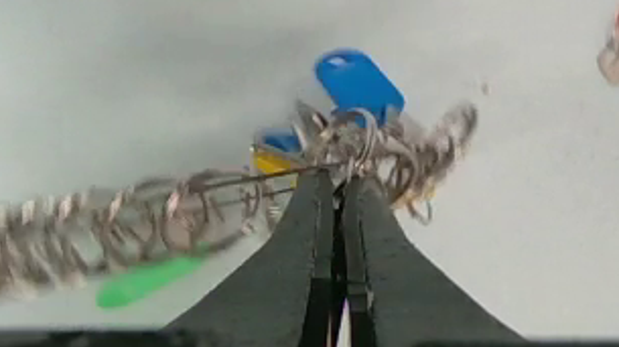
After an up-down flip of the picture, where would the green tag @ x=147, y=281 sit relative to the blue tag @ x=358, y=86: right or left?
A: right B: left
B
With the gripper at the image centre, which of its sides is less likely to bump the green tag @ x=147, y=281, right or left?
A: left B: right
B
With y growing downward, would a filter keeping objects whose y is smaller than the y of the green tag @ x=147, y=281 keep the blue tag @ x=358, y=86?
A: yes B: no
A
